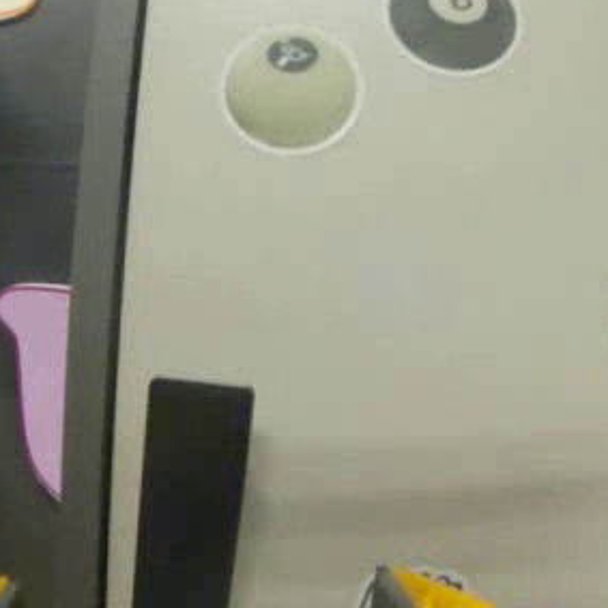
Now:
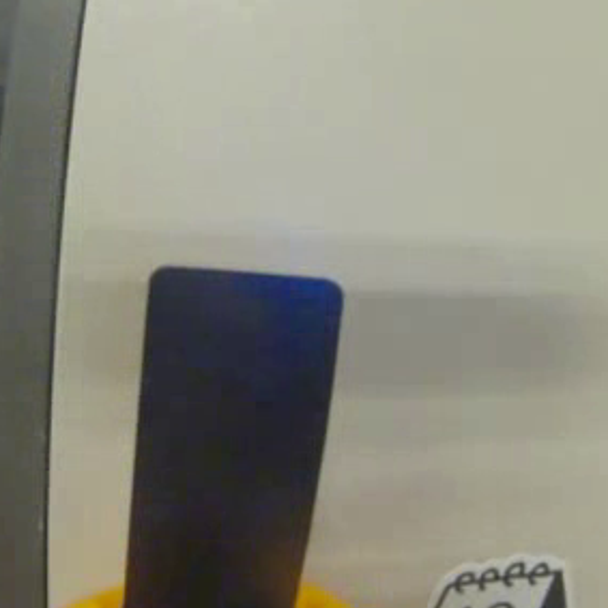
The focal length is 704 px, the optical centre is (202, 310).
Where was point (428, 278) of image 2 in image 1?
[346, 385]
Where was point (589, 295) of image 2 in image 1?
[474, 396]
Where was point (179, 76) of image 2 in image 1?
[179, 247]
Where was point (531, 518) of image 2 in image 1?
[433, 556]
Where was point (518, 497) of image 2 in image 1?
[421, 539]
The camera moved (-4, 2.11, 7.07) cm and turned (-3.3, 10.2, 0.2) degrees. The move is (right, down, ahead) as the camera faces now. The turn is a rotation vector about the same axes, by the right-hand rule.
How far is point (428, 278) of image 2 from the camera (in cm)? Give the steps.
Match in image 1: (346, 385)
Lens distortion: too large to triangulate
Depth: about 13.8 cm
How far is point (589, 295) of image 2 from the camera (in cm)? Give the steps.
Match in image 1: (474, 396)
Lens distortion: too large to triangulate
Depth: about 13.7 cm
